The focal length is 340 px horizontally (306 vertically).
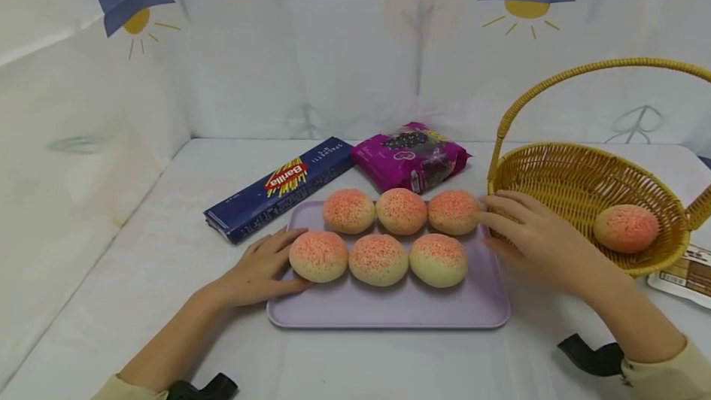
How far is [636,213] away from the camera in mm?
425

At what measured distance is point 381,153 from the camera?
56.9 centimetres

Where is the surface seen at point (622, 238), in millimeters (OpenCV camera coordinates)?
(347, 56, 426)

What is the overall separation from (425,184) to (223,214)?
32.0 centimetres

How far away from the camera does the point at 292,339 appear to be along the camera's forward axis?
433mm

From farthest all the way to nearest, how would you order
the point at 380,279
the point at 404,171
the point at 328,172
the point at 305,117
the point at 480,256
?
1. the point at 305,117
2. the point at 328,172
3. the point at 404,171
4. the point at 480,256
5. the point at 380,279

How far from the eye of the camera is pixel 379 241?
17.03 inches

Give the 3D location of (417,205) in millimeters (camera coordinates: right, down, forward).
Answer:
(86, 8, 476)

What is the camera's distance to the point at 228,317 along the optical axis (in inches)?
17.65

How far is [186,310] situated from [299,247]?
14.3 centimetres

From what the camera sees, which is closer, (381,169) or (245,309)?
(245,309)

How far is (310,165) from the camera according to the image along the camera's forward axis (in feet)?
1.960

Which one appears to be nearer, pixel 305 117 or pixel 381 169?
pixel 381 169

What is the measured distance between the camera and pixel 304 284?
1.535 ft

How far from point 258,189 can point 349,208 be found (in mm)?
171

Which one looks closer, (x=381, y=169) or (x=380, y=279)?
(x=380, y=279)

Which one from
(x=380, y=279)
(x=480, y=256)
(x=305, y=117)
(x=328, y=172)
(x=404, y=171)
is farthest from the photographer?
(x=305, y=117)

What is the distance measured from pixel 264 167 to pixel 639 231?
598 mm

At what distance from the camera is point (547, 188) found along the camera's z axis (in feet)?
1.842

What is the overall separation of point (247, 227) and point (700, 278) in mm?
619

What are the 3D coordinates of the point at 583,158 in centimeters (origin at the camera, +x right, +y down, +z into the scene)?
(37.3, -7.6, 53.1)

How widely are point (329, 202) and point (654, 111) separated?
2.026 feet

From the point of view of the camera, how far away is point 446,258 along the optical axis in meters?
0.415
